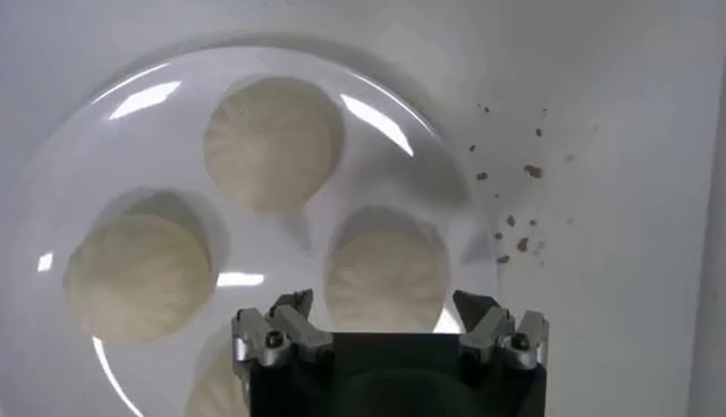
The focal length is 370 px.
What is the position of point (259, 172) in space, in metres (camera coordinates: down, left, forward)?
(-0.026, 0.074, 0.254)

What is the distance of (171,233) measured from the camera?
0.25m

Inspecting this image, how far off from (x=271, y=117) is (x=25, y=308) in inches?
7.95

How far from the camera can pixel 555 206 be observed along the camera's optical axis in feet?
0.92

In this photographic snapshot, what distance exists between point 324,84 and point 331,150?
0.142 ft

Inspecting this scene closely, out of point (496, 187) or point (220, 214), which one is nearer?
point (220, 214)

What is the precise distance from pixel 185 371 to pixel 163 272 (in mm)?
69

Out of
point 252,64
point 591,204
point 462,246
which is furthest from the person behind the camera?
point 591,204

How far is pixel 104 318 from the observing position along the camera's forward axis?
244mm

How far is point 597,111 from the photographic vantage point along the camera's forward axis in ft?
0.93

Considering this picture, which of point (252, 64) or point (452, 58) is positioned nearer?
point (252, 64)

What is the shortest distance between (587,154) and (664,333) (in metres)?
0.15

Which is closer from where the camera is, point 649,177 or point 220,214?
point 220,214

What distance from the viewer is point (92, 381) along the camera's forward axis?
24.5 cm

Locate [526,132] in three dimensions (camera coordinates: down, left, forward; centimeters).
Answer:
(-5.9, -12.0, 27.9)

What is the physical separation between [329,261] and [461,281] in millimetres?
94

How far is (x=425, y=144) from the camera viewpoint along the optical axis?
0.25 m

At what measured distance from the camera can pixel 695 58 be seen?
28.4cm

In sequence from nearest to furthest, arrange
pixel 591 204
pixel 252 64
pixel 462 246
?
1. pixel 252 64
2. pixel 462 246
3. pixel 591 204

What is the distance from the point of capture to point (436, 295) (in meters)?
0.26

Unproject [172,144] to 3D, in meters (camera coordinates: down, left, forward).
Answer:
(-0.044, 0.129, 0.245)

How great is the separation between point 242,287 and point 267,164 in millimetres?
86

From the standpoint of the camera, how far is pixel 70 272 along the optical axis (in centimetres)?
24.0
